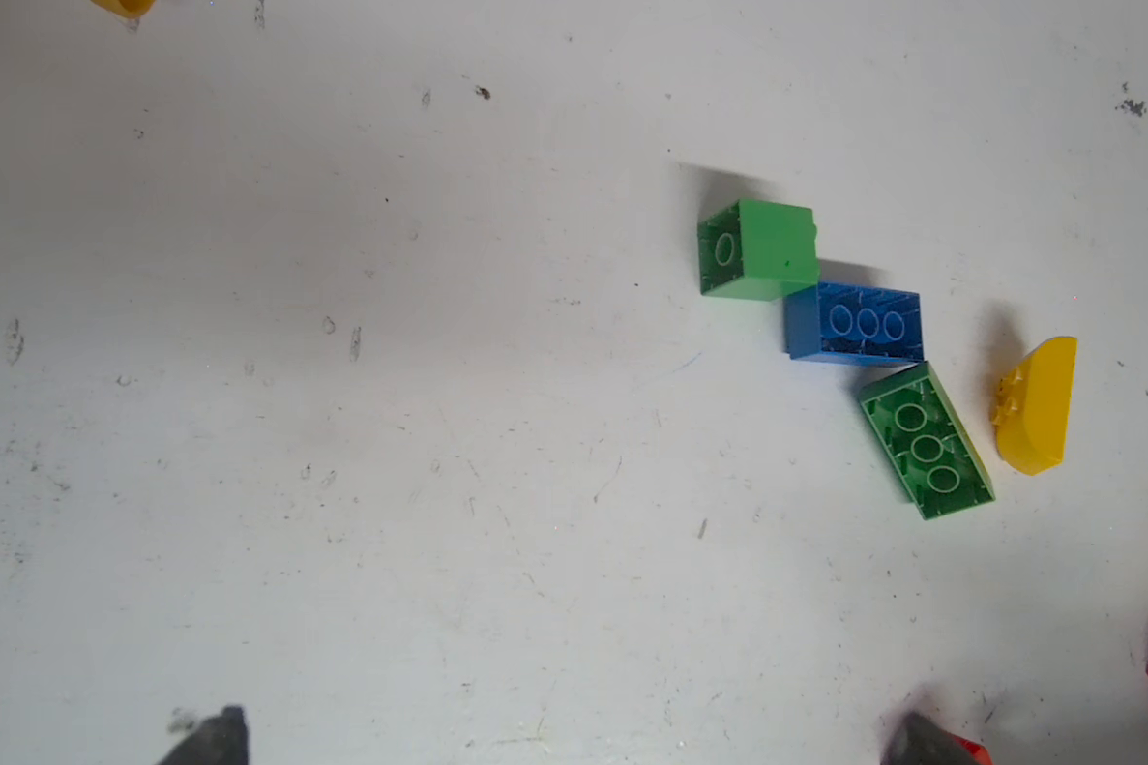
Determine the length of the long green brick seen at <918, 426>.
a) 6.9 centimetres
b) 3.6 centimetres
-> a
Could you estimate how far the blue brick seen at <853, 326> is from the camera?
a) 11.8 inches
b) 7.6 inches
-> a
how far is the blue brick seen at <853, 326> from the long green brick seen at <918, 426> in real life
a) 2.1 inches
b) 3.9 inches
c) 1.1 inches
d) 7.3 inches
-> a
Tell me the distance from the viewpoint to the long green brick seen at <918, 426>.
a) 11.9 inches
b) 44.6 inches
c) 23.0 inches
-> a
